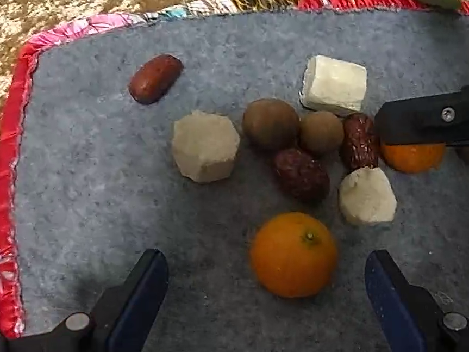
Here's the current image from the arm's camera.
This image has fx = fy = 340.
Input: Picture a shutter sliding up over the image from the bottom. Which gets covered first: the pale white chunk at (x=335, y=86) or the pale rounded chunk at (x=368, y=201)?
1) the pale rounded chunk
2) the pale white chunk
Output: 1
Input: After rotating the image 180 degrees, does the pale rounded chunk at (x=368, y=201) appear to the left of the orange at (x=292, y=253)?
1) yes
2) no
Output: 1
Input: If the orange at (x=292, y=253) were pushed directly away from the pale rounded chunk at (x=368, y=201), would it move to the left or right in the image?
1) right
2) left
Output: 2
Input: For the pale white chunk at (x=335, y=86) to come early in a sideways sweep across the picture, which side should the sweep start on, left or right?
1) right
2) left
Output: 1
